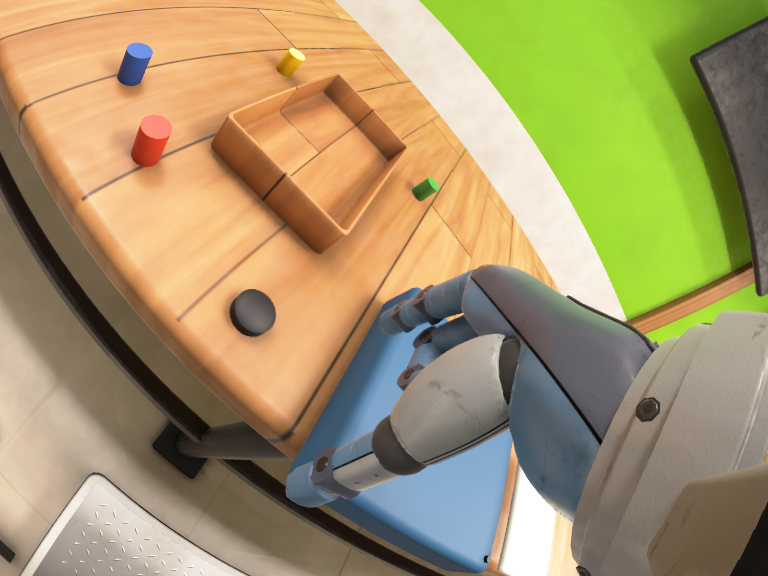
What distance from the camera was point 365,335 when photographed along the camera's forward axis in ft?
1.15

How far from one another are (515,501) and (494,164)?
1789mm

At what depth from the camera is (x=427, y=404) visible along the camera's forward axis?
81 mm

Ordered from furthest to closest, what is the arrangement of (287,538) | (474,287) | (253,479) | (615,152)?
(615,152) > (287,538) > (253,479) > (474,287)

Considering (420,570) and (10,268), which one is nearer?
(10,268)

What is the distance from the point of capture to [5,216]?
0.56m

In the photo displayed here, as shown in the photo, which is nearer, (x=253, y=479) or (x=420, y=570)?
(x=253, y=479)

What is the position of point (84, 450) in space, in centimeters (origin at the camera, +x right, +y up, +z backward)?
(-71.8, -39.0, -56.5)

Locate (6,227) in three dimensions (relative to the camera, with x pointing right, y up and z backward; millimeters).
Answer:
(-1034, 166, -555)

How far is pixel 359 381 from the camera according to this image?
267mm

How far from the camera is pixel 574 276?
1974mm

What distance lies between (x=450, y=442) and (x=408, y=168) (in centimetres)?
55.6

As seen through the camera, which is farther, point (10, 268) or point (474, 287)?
point (10, 268)

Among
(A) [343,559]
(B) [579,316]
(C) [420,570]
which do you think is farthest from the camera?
(A) [343,559]

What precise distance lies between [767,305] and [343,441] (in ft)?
9.85

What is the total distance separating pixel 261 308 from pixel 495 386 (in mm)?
220

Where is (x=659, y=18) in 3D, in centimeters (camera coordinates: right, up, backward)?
(133.9, 130.9, -97.1)

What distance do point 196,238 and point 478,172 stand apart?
802mm

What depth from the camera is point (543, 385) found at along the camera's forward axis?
0.203 feet

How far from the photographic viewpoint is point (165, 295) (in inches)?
8.59

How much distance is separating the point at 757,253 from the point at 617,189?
3.124 ft

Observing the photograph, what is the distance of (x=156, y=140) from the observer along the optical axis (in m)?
0.22

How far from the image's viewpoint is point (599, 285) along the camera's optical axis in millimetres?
1938
